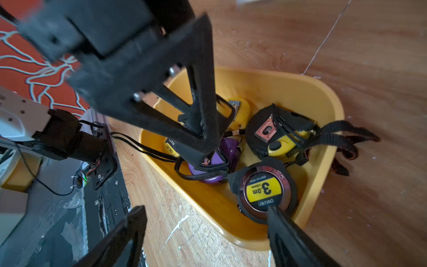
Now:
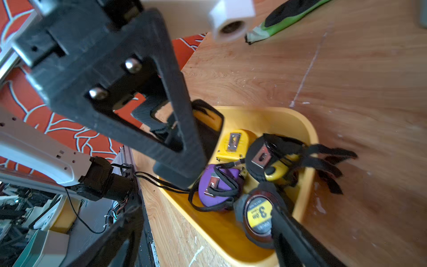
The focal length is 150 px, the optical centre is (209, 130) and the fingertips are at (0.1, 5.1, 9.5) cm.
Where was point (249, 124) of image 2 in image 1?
[251, 93]
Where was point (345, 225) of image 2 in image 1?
[340, 204]
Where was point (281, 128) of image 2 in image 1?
[290, 101]
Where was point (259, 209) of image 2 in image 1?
[262, 185]
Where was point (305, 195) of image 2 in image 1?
[324, 175]
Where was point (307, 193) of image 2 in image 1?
[326, 173]
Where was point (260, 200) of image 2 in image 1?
[264, 176]
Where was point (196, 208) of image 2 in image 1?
[183, 177]
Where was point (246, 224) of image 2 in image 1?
[244, 199]
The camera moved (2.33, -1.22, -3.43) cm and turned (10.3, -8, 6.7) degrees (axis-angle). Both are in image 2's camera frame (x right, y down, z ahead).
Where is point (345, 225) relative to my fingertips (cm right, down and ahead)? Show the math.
Same point in image 1: (340, 204)
Lens distortion: small
Corrected for the turn = (340, 204) rotated by (-10.3, 8, -6.7) degrees = (415, 235)
Shift in x = 415 - 345 = 70 px
Pixels from centre = 415 - 209 = 206 px
Depth = (focal length * move right - pixels from centre * move ahead) / shift = (150 * 2.33 - 206 * (-3.43)) / 70 = (349.5 - (-706.58)) / 70 = 1056.08 / 70 = 15.1 cm
Right of the camera: about 13.8 cm
Down from the camera: about 8.9 cm
From the fingertips = (right, down, depth) - fingertips = (13.8, 8.9, 15.1) - (0.1, 5.1, 9.5) = (13.7, 3.8, 5.6) cm
Between the fingers? no
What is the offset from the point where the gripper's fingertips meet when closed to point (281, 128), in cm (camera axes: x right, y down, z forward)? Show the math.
Same point in image 1: (290, 101)
Lens distortion: small
Corrected for the turn = (290, 101) rotated by (-10.3, 8, -6.7) degrees = (314, 116)
Shift in x = 314 - 281 = 33 px
Pixels from centre = 314 - 209 = 105 px
Depth = (focal length * move right - pixels from centre * move ahead) / shift = (150 * 2.33 - 105 * (-3.43)) / 33 = (349.5 - (-360.15)) / 33 = 709.65 / 33 = 21.5 cm
Right of the camera = (x - centre x) * depth / focal length = (281 - 209) * 21.5 / 150 = 10.3 cm
Down from the camera = (y - centre y) * depth / focal length = (128 - 130) * 21.5 / 150 = -0.3 cm
From the fingertips = (right, down, depth) - fingertips = (10.3, -0.3, 21.5) - (0.1, 5.1, 9.5) = (10.2, -5.4, 12.0) cm
Between the fingers? no
